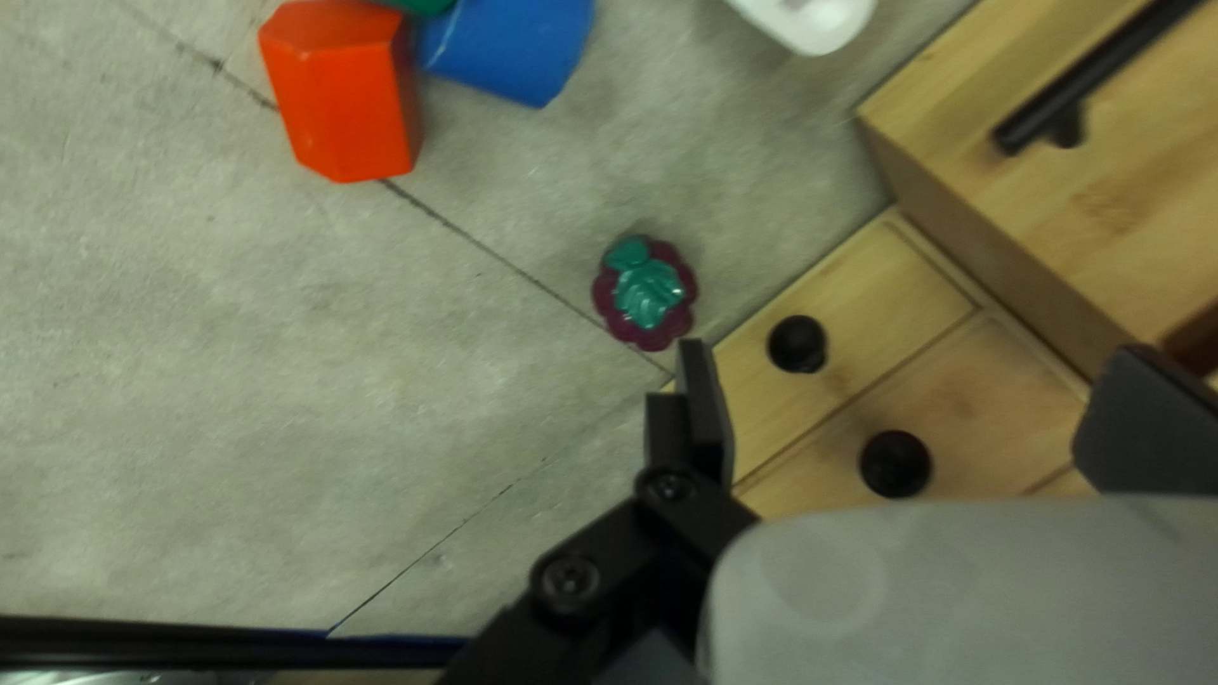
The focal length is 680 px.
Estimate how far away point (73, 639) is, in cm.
36.0
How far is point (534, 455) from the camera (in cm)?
41.3
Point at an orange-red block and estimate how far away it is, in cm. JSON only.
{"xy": [336, 41], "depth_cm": 17.7}
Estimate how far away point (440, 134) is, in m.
0.241
